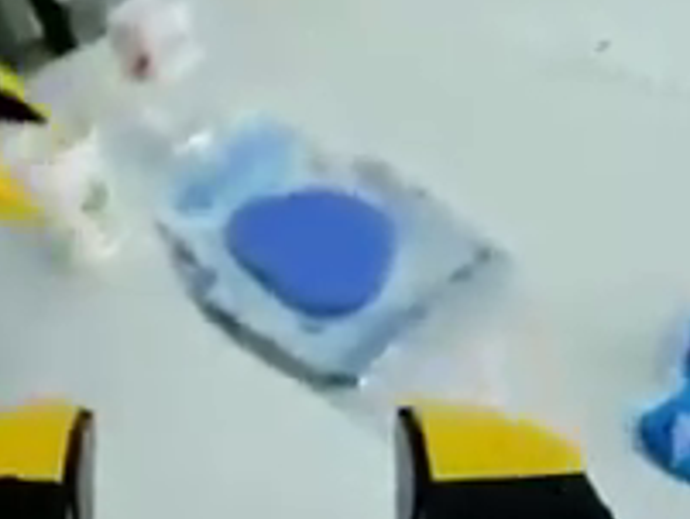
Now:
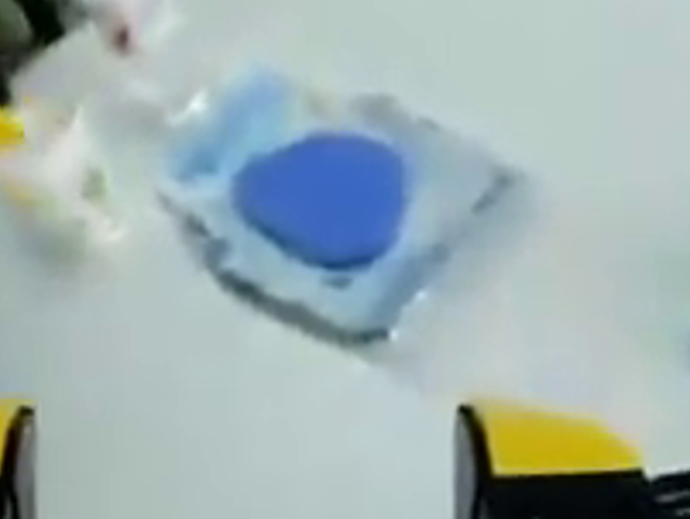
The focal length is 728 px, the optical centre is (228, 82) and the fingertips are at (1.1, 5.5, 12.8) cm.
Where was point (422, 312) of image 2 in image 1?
[391, 364]
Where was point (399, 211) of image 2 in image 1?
[382, 270]
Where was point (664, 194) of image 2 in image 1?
[627, 287]
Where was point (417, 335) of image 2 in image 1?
[383, 385]
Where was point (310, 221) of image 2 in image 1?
[296, 267]
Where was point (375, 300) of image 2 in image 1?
[348, 348]
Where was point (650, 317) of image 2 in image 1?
[597, 397]
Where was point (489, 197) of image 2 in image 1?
[467, 269]
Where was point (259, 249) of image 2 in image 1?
[243, 284]
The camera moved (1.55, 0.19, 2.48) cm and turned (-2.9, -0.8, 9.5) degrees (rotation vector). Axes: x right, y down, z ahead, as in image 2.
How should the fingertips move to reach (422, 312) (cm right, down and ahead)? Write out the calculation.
In image 1: (391, 364)
Lens distortion: too large to triangulate
Depth ≈ 28.5 cm
Right of the camera ≈ 8.1 cm
Down from the camera ≈ 9.6 cm
From the fingertips = (right, down, depth) - fingertips = (8.1, 9.6, 28.5) - (1.1, 5.5, 12.8) = (7.0, 4.1, 15.7) cm
Between the fingers? no
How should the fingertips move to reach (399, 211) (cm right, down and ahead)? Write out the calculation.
In image 1: (382, 270)
Lens distortion: too large to triangulate
Depth ≈ 32.7 cm
Right of the camera ≈ 7.9 cm
Down from the camera ≈ 6.0 cm
From the fingertips = (right, down, depth) - fingertips = (7.9, 6.0, 32.7) - (1.1, 5.5, 12.8) = (6.8, 0.5, 19.9) cm
Between the fingers? no
